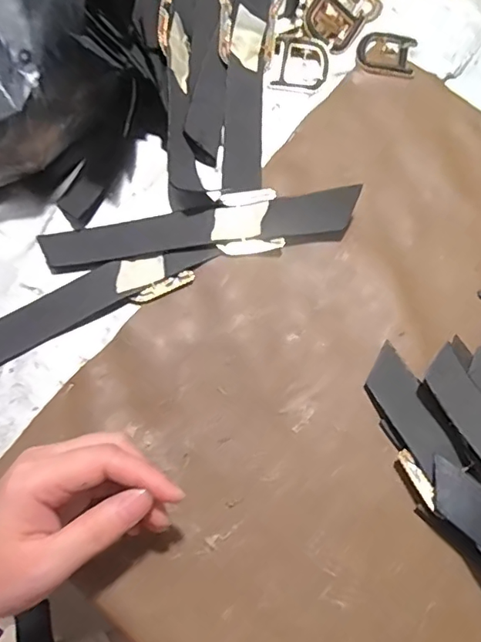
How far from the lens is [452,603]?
30.5 cm

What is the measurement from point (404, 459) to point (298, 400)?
2.98 inches

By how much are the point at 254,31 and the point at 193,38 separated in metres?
0.054

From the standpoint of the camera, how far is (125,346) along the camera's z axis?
0.346 metres

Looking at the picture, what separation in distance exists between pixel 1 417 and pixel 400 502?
263mm

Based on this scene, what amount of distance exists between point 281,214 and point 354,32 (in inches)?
7.63

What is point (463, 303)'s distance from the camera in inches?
14.62

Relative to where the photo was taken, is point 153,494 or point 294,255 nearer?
point 153,494

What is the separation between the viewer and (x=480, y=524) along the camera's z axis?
0.300m

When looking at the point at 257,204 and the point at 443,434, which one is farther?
the point at 257,204

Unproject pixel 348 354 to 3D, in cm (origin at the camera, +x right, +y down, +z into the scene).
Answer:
(7.4, 2.3, 34.7)

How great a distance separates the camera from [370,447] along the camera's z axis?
1.086 feet

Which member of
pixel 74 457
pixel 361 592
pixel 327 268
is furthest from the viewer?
pixel 327 268

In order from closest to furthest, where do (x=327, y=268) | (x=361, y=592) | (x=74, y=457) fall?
(x=74, y=457), (x=361, y=592), (x=327, y=268)

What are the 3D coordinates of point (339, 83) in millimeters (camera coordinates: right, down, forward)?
(82, -196, 419)

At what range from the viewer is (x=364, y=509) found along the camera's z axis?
0.321 meters

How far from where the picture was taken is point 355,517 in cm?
32.0

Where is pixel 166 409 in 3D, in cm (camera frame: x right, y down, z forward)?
(-4.9, 5.8, 33.4)

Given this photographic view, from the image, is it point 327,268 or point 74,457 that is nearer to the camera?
point 74,457

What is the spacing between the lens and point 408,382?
335mm

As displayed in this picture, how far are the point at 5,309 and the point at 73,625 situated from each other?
347 mm

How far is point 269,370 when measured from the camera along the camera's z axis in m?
0.344

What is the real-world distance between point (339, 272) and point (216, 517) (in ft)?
0.612
